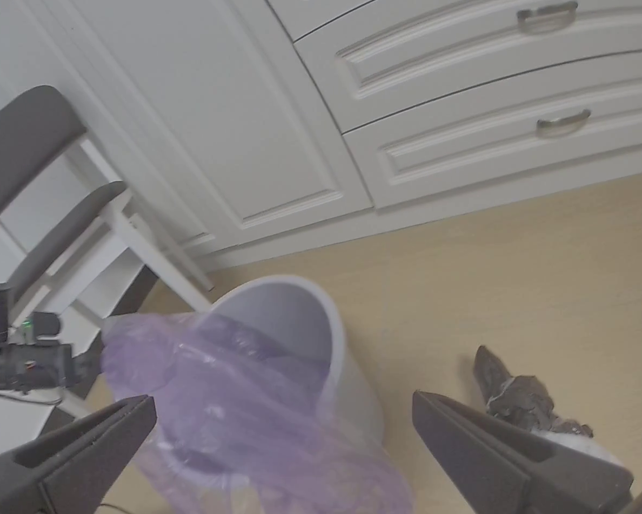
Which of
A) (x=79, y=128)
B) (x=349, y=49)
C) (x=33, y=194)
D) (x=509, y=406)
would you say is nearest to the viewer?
(x=509, y=406)

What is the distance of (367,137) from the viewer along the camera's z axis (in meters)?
0.49

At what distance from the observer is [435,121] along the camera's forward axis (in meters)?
0.45

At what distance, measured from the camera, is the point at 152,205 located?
0.72m

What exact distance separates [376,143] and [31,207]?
3.693 feet

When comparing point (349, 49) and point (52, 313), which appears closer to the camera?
point (52, 313)

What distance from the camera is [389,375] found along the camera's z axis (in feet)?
1.39

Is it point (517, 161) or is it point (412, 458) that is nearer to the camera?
point (412, 458)

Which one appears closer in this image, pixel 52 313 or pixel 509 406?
pixel 509 406

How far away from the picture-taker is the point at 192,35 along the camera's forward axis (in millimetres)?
386

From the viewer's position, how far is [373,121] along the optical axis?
18.70 inches

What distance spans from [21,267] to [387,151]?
642 millimetres

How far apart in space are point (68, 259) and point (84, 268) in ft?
0.10

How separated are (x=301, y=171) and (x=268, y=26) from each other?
28.2cm

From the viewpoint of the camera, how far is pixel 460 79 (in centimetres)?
39.1

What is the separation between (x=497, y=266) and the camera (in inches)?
18.30

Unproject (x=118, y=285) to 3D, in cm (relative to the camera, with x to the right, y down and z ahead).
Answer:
(-81.0, 11.4, 94.4)

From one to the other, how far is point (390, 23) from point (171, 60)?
15.65 inches

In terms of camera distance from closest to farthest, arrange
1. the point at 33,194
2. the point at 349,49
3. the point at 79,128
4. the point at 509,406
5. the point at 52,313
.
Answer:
the point at 509,406, the point at 52,313, the point at 349,49, the point at 79,128, the point at 33,194

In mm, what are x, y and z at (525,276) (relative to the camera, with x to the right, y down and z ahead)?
(345, 32, 425)

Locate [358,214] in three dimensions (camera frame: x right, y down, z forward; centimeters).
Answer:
(8.6, -9.7, 63.7)

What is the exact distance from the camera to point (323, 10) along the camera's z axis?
348 mm

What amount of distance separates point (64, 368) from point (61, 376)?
0.044ft
